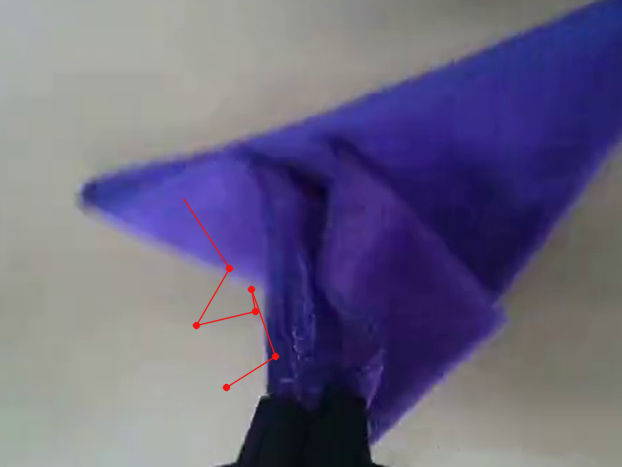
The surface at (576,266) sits 230 millimetres from the camera.
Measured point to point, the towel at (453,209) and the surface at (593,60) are 76 millimetres apart.
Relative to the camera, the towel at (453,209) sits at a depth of 226 millimetres.
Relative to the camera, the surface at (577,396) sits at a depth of 268 millimetres.
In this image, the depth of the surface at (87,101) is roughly 255 millimetres.
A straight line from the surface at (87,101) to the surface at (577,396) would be 280 millimetres long.
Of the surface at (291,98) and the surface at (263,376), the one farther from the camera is the surface at (263,376).
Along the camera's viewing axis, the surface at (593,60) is 185 millimetres out.
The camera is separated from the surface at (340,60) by 212 millimetres.
